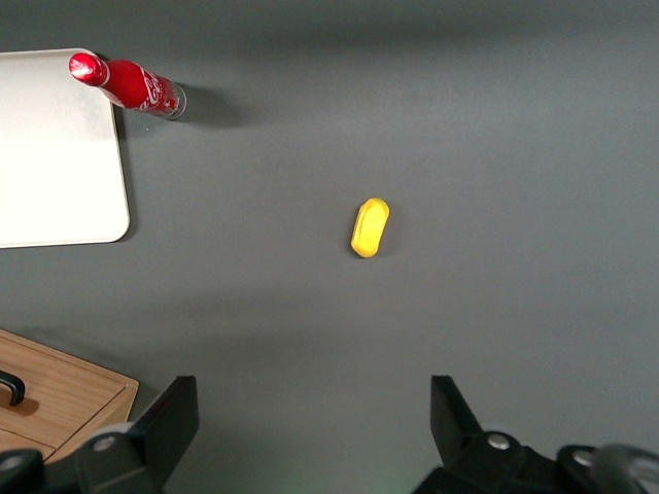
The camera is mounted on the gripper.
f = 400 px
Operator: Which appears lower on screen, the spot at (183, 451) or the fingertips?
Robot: the spot at (183, 451)
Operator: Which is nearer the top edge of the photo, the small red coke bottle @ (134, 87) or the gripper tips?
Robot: the small red coke bottle @ (134, 87)
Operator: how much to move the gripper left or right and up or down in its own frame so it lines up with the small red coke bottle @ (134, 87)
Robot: 21.0cm to the left / 19.0cm up
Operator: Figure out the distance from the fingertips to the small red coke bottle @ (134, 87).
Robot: around 41.2cm
